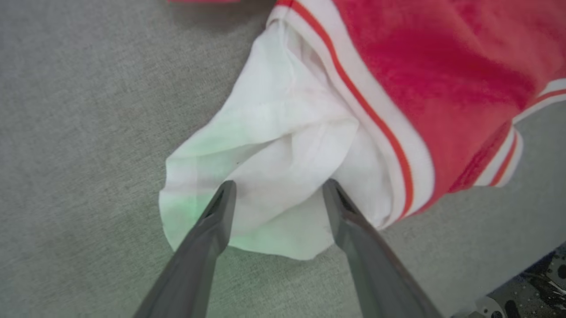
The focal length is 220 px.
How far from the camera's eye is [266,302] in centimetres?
11.7

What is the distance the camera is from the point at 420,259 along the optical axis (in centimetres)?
12.2

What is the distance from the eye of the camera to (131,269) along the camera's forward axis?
0.369 feet

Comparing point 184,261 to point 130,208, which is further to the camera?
point 130,208

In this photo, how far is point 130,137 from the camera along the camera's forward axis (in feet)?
0.377

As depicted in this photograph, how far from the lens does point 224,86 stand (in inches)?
4.60

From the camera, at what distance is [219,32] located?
0.390 feet

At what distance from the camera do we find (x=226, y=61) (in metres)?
0.118

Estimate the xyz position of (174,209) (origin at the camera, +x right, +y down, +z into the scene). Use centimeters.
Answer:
(-5.4, 2.8, 10.5)

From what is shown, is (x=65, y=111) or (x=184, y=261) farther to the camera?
(x=65, y=111)

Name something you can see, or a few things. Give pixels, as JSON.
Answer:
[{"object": "garment", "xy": [441, 66]}]

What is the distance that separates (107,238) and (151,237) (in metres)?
0.024

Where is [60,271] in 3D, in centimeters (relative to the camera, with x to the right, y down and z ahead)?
(-12.3, 6.6, 11.0)

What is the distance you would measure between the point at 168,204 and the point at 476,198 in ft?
0.562

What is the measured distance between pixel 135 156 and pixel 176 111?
1.27 inches

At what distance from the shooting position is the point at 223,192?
9.0cm

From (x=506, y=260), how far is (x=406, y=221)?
0.247 feet
